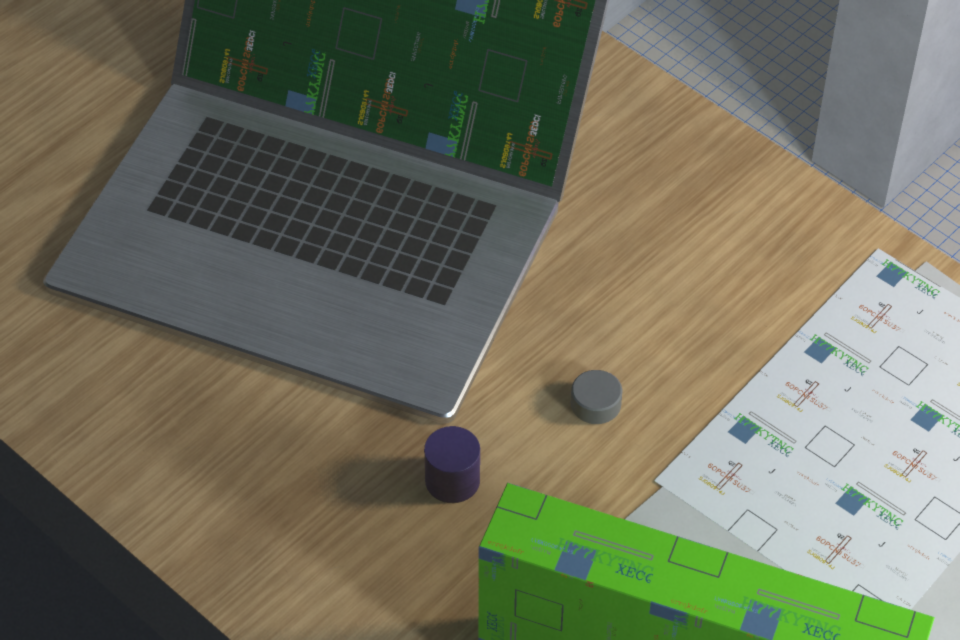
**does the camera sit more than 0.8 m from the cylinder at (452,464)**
yes

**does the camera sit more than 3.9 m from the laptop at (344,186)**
no

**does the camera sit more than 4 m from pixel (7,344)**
no

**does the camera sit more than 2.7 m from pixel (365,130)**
no

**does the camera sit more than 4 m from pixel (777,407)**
no

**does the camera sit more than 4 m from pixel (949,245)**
no

